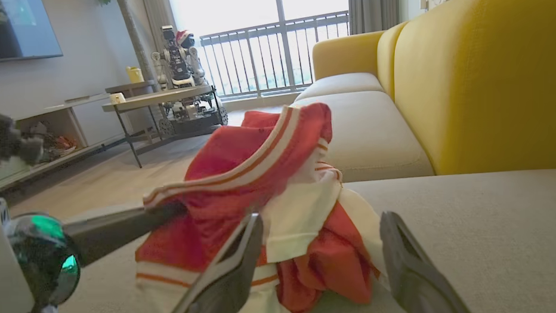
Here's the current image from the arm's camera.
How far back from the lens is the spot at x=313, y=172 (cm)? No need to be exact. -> 21 centimeters.
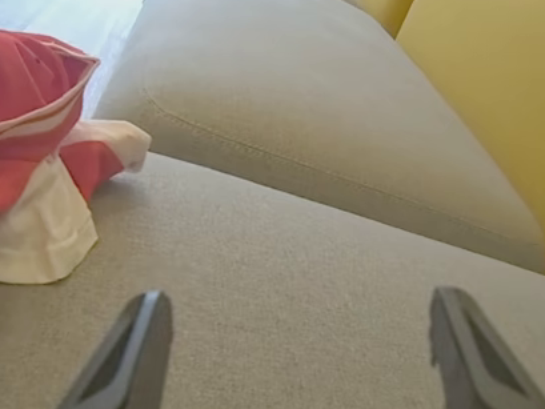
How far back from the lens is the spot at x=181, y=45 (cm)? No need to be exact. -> 81 centimeters.
